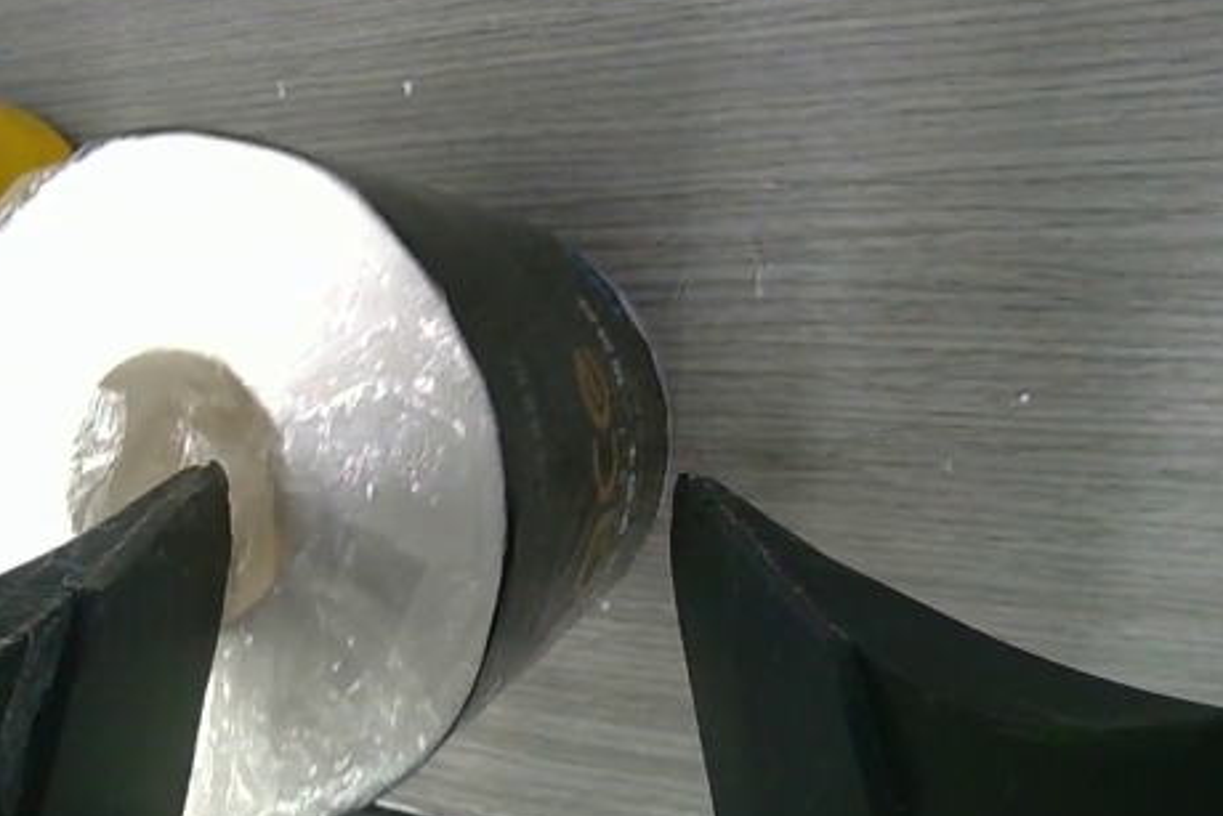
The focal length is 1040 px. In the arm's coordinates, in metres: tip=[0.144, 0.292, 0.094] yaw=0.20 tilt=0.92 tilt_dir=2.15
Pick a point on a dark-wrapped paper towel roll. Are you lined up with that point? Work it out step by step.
Dark-wrapped paper towel roll: at (416, 384)
Where the gripper would land if lowered straight down: (449, 509)
Gap right in the image: about 0.005 m (as if seen from straight overhead; perspective puts the point's pixel left of the landing spot)
Gap up in the image: about 0.019 m
Image right, in the arm's axes = (cos(yaw), sin(yaw)) = (cos(0.20), sin(0.20)) = (0.980, 0.199)
Image up, in the arm's axes = (-sin(yaw), cos(yaw)) = (-0.199, 0.980)
Move = gap right * image right + gap up * image up = 0.005 * (0.980, 0.199) + 0.019 * (-0.199, 0.980) = (0.001, 0.020) m
Target = tip + move = (0.144, 0.292) + (0.001, 0.020) = (0.145, 0.312) m
Length of the move = sqrt(0.001^2 + 0.020^2) = 0.02002 m
Lined up (within 0.02 m)? 0.02002 >= 0.02, so no
